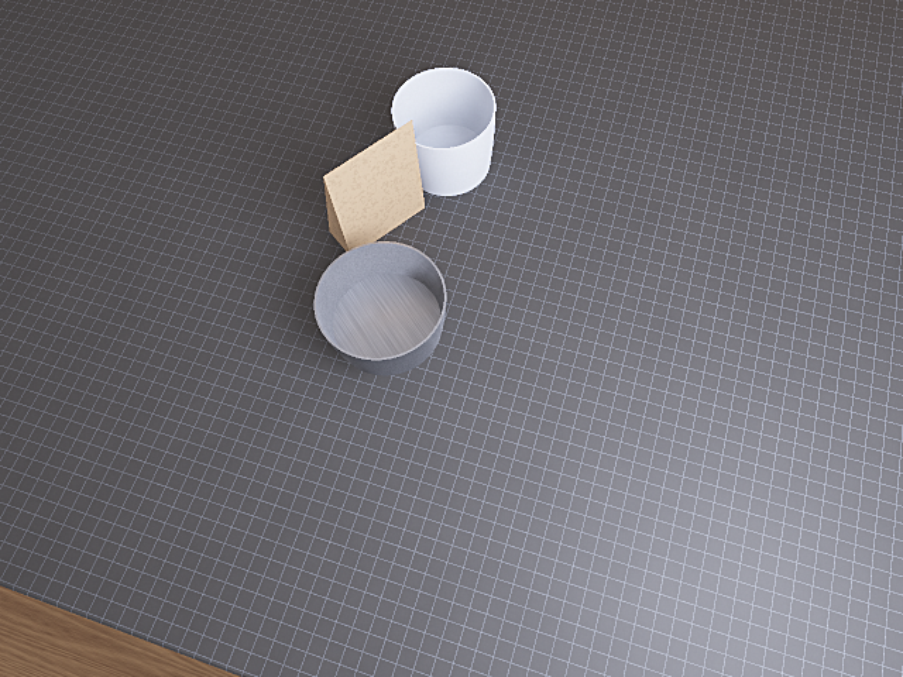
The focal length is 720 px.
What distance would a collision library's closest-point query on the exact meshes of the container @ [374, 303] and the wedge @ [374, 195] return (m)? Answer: 0.026
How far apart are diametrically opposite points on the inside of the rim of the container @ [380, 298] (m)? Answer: 0.115
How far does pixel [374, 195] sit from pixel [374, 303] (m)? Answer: 0.103
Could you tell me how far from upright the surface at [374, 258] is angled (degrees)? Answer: 7
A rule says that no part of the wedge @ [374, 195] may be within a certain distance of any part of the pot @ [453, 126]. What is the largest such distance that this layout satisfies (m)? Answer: 0.006
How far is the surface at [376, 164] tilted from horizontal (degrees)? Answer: 90
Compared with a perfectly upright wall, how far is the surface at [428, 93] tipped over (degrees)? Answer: 3
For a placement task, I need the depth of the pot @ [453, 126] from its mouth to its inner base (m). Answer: 0.077
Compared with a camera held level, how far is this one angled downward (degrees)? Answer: 66
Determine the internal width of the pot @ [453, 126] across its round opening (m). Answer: 0.097
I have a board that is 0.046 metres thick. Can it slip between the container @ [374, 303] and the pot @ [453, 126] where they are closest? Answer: yes
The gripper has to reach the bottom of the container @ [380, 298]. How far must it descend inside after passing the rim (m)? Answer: 0.048
